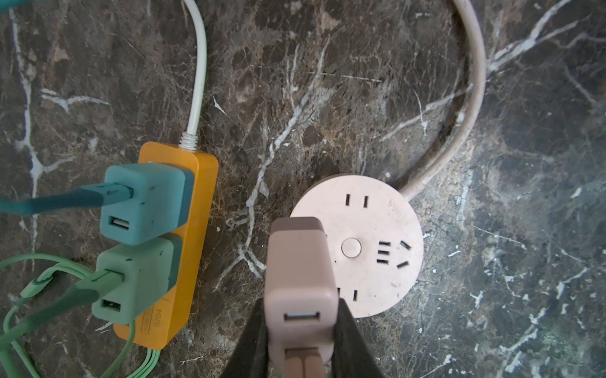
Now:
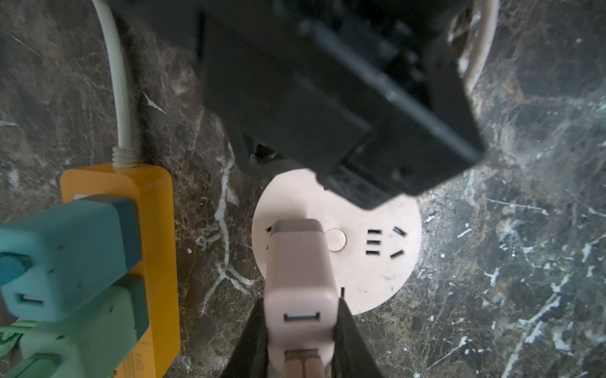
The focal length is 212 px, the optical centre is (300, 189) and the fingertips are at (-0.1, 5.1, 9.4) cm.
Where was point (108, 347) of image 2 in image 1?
[152, 283]
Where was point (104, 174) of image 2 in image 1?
[176, 149]
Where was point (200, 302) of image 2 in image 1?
[216, 278]
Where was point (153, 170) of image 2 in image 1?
[208, 155]
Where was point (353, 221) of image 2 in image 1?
[368, 233]
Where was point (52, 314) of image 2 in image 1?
[132, 238]
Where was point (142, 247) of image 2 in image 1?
[189, 213]
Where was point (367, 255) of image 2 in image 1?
[377, 263]
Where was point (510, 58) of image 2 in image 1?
[496, 118]
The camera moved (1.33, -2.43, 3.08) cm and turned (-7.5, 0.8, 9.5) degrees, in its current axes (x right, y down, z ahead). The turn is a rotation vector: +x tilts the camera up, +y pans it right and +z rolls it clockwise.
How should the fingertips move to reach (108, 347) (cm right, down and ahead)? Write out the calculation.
Match in image 1: (152, 283)
Lens distortion: small
Without the rotation = (152, 283) rotated by (7.5, -0.8, -9.5) degrees = (170, 274)
Parallax in y = 274 - 347 = -73 px
Pixels from centre = 274 - 189 = 85 px
Depth = (focal length × move down - pixels from centre × move ahead) / parallax = (212 × (-2.43) - 85 × 3.08) / (-73) = (-515.16 - 261.8) / (-73) = -776.96 / (-73) = 10.6 cm
Right of the camera ≈ -9.7 cm
Down from the camera ≈ 7.5 cm
From the fingertips = (right, down, depth) - fingertips = (-9.7, 7.5, 10.6) - (-0.1, 5.1, 9.4) = (-9.6, 2.4, 1.2) cm
Would closing now pinch that exact spot? no
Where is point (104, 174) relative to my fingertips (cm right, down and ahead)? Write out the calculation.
Match in image 1: (176, 149)
Lens distortion: small
Without the rotation = (176, 149) rotated by (7.5, -0.8, -9.5) degrees = (161, 141)
Parallax in x = 161 - 104 = 57 px
Pixels from centre = 161 - 300 = -139 px
Depth = (focal length × move right - pixels from centre × move ahead) / parallax = (212 × 1.33 - (-139) × 3.08) / 57 = (281.96 - (-428.12)) / 57 = 710.08 / 57 = 12.5 cm
Right of the camera = (x - centre x) × depth / focal length = (104 - 300) × 12.5 / 212 = -11.6 cm
Down from the camera = (y - centre y) × depth / focal length = (174 - 189) × 12.5 / 212 = -0.9 cm
From the fingertips = (right, down, depth) - fingertips = (-11.6, -0.9, 12.5) - (-0.1, 5.1, 9.4) = (-11.5, -6.0, 3.1) cm
Would closing now pinch that exact spot? no
